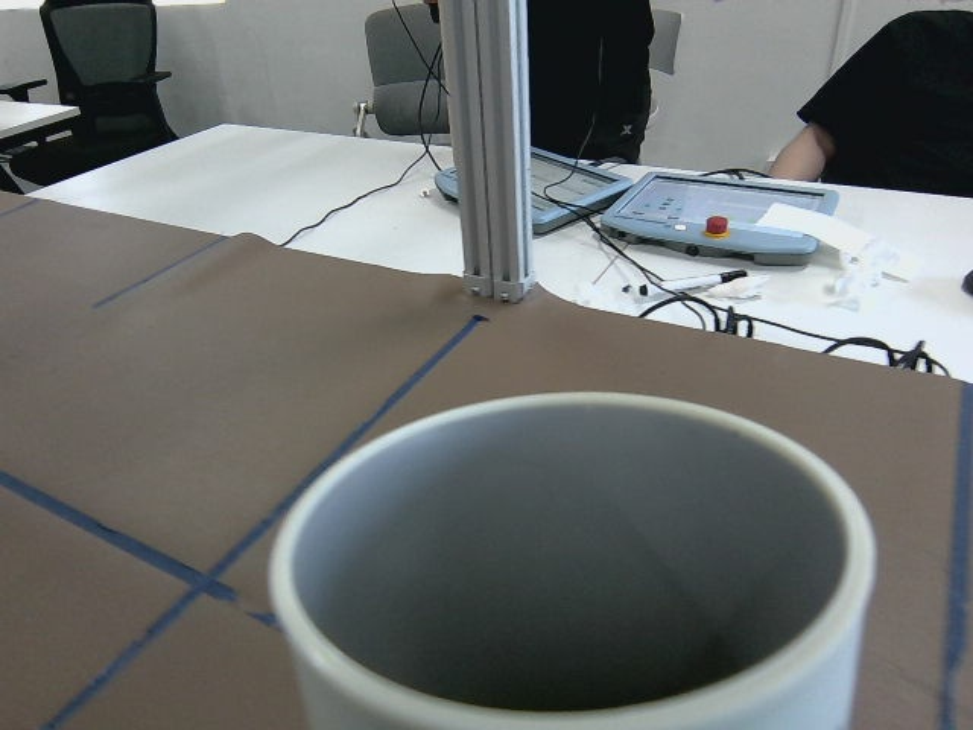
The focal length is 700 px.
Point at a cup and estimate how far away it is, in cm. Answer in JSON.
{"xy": [566, 561], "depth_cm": 17.5}
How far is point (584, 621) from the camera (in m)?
0.178
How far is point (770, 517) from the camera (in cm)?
15.0
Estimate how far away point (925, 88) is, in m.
1.268
